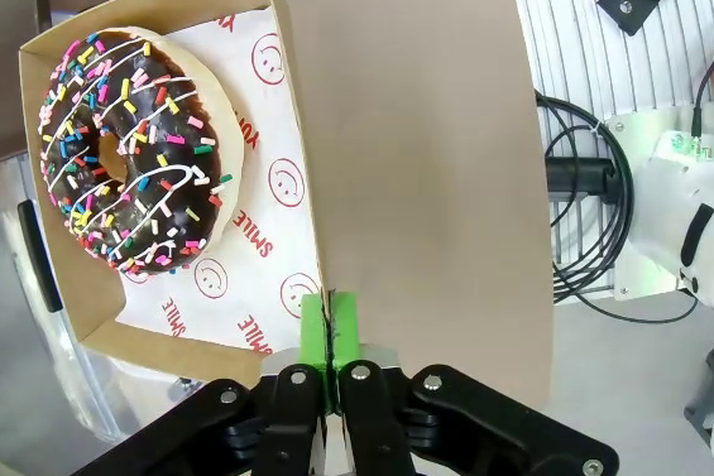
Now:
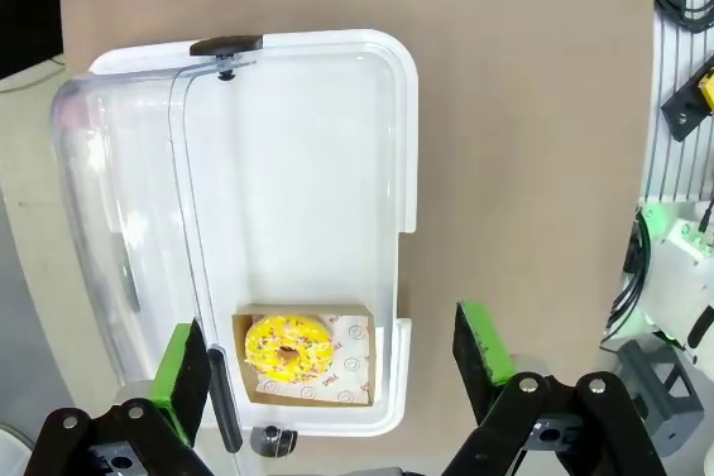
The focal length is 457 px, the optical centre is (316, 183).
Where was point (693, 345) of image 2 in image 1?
[687, 261]
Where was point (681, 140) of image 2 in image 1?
[636, 34]
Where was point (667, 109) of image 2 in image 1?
[605, 2]
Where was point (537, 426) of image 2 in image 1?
on the gripper
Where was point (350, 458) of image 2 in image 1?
hidden
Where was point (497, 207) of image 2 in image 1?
[350, 109]
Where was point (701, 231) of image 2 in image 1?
[697, 138]
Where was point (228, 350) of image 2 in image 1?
[152, 295]
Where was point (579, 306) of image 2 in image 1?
[498, 222]
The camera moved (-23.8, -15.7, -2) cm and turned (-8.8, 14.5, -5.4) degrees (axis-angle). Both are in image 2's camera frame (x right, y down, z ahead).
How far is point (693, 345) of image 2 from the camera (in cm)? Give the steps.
Same point in image 1: (687, 261)
Lens distortion: too large to triangulate
Depth ≈ 40.6 cm
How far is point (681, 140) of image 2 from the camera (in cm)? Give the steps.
Same point in image 1: (636, 34)
Lens distortion: too large to triangulate
Depth ≈ 49.8 cm
